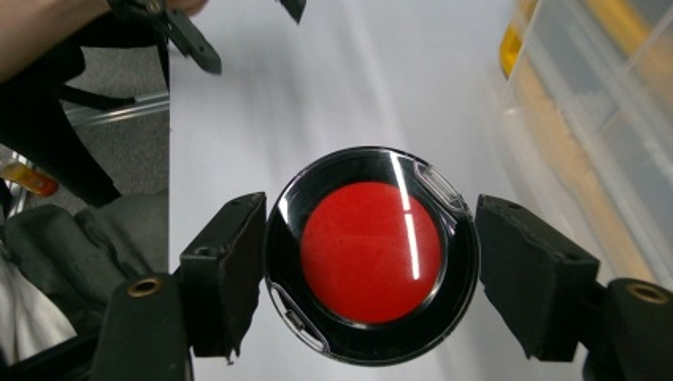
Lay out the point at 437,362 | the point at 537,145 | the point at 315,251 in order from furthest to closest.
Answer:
the point at 537,145, the point at 437,362, the point at 315,251

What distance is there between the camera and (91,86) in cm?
119.2

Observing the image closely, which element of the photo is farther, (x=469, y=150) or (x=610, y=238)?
(x=469, y=150)

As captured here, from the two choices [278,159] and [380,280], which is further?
[278,159]

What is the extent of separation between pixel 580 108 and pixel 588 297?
25.1cm

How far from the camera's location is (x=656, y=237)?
8.58 inches

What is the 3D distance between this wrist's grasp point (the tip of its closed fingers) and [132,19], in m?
0.198

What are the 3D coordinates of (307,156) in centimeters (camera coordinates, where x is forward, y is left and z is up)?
(32.4, 2.7, 3.2)

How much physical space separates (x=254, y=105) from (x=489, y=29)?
273 millimetres

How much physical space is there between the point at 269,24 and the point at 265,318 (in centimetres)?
33.0

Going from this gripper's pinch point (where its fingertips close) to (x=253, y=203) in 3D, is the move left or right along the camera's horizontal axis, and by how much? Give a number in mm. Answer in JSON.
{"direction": "left", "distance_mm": 31}

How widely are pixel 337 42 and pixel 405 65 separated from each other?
83 millimetres

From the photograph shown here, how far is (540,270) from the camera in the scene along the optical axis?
71 millimetres

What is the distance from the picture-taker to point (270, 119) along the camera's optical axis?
347 millimetres

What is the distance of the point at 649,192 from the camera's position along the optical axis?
0.711 feet

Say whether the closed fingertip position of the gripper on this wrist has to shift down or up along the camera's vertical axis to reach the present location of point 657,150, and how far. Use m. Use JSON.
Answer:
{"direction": "up", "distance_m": 0.030}

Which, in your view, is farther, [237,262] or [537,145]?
[537,145]

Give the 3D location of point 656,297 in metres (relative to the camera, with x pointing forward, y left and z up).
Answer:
(0.062, -0.058, -0.020)

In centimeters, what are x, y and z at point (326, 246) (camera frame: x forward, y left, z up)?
(9.5, 0.3, -1.6)

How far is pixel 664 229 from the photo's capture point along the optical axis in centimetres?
21.2

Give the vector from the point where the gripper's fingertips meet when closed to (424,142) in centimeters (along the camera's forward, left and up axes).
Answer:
(21.1, -7.4, 5.2)

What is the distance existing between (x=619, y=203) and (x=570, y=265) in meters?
0.235

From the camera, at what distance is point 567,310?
0.068m

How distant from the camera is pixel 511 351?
0.241 meters

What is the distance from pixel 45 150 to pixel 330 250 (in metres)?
0.484

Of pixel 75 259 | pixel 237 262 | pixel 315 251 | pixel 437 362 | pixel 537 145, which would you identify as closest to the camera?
pixel 237 262

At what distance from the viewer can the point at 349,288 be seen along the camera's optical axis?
3.65 inches
